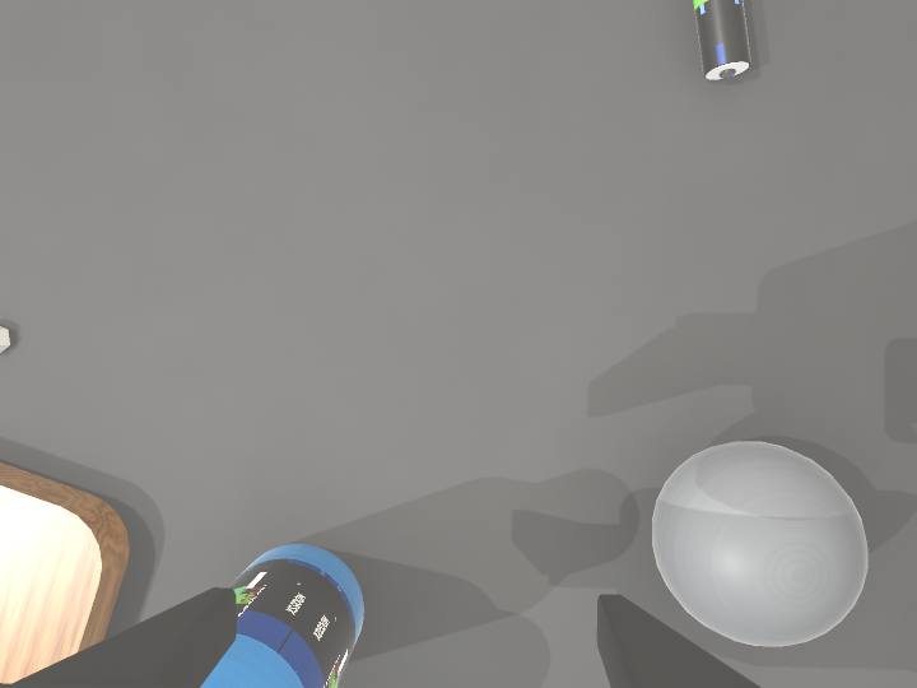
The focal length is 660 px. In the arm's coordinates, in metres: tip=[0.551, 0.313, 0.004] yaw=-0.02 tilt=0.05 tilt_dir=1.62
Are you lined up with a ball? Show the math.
Ball: pixel (759, 543)
Where the gripper would land: (446, 493)
Offset right in the picture ≈ 0.082 m
Offset up in the picture ≈ 0.002 m
Picture right, in the arm's axes = (cos(yaw), sin(yaw)) = (cos(-0.02), sin(-0.02)) = (1.000, -0.020)
Picture up, in the arm's axes = (-sin(yaw), cos(yaw)) = (0.020, 1.000)
Move = offset right * picture right + offset up * picture up = 0.082 * (1.000, -0.020) + 0.002 * (0.020, 1.000) = (0.082, 0.000) m
Target = tip + move = (0.551, 0.313) + (0.082, 0.000) = (0.633, 0.313) m
Distance to move = sqrt(0.082^2 + 0.000^2) = 0.082 m
Lined up (within 0.02 m)? 0.082 >= 0.02, so no
